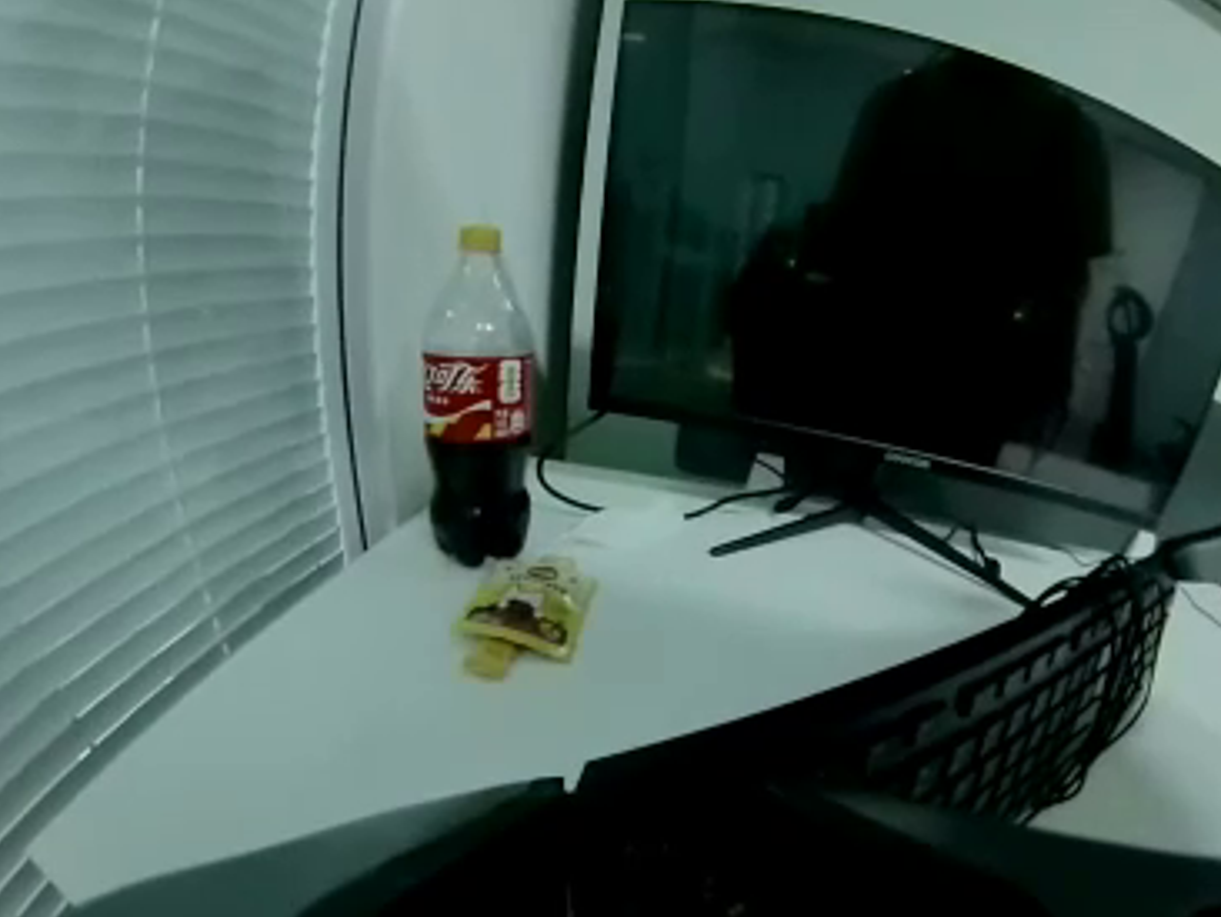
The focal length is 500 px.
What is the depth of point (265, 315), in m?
0.304
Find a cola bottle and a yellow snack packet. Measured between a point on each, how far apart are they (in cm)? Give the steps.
Cola bottle: pixel (482, 355), depth ~ 32.5 cm
Yellow snack packet: pixel (535, 605), depth ~ 33.5 cm
Gap across the image ~ 17.5 cm
Depth gap = 33.5 - 32.5 = 1.0 cm
Distance = sqrt(gap across the image**2 + depth gap**2) = sqrt(17.5**2 + 1.0**2) = 17.5 cm
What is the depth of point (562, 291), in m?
0.840
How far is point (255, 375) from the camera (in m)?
0.308
